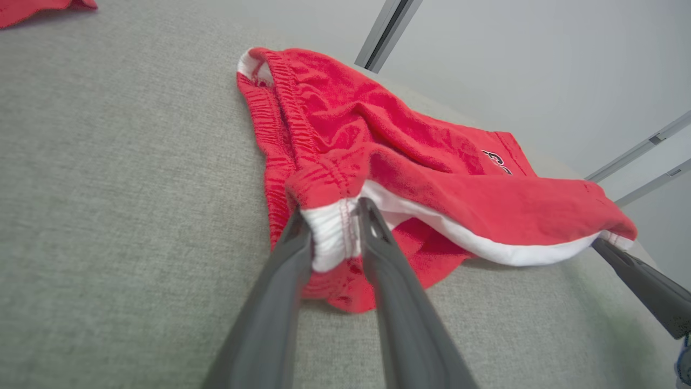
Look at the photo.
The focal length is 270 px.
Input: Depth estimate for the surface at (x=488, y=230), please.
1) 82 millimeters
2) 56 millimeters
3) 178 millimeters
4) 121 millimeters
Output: 3
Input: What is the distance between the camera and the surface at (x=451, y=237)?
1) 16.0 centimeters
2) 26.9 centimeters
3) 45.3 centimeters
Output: 1
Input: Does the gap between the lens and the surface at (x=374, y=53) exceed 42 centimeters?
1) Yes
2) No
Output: 1
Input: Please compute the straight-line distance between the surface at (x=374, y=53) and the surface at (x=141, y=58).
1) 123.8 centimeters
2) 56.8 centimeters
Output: 2
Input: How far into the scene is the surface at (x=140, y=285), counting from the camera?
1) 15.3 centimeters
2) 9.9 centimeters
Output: 2
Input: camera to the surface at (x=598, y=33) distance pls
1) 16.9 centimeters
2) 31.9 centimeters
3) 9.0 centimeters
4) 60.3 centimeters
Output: 4
